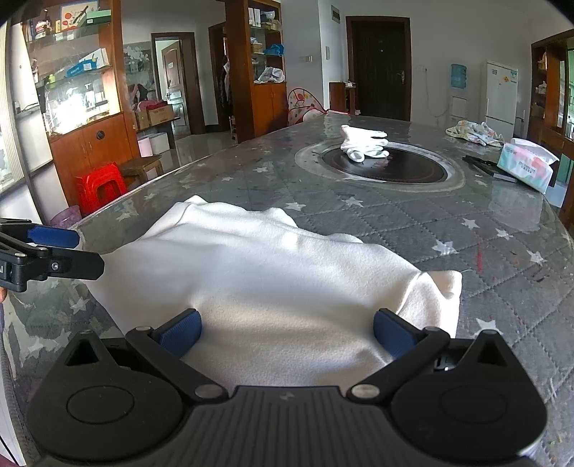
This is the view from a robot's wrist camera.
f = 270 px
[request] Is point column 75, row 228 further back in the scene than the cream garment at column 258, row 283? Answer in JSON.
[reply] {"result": true}
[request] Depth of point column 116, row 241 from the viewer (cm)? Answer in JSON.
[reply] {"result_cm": 26.5}
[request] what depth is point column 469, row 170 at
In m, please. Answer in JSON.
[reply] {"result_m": 0.405}
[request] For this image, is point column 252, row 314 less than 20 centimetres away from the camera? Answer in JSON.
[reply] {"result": true}
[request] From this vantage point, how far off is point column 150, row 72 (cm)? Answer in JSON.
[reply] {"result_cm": 334.4}
